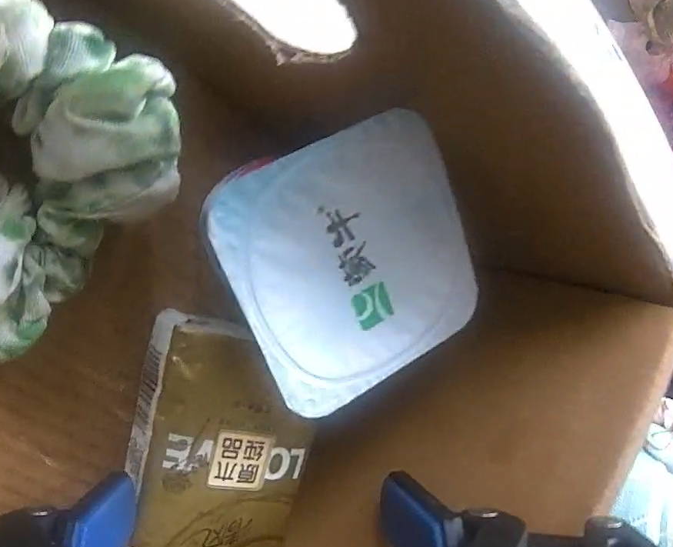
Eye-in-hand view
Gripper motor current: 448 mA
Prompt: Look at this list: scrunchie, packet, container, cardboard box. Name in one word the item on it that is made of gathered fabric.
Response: Scrunchie

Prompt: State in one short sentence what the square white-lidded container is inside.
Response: The white-lidded container is inside a cardboard box.

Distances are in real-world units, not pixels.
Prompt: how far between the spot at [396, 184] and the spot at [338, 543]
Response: ~11.9 cm.

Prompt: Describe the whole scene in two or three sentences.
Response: A white square container with a green logo and dark Chinese characters on its lid sits in a brown cardboard box, beside a gold packet. A green and white scrunchie is at the left, and the blue-tipped fingers of a gripper show at the bottom edge.

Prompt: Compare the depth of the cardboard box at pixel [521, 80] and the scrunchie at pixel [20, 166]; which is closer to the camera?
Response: The cardboard box.

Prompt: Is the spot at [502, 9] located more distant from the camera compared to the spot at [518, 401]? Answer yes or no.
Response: No.

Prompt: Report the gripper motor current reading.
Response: 448 mA

